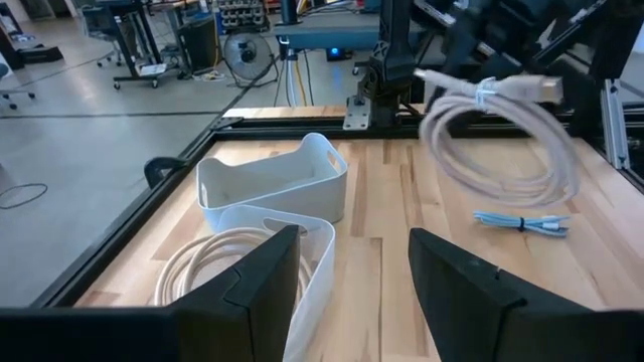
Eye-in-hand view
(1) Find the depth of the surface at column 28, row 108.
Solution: 354.2 cm
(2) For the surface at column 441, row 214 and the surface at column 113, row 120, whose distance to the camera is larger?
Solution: the surface at column 113, row 120
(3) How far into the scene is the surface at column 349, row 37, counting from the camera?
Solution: 98.8 cm
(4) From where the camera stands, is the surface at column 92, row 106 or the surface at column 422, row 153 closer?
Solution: the surface at column 422, row 153
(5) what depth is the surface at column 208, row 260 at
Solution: 37.2 cm
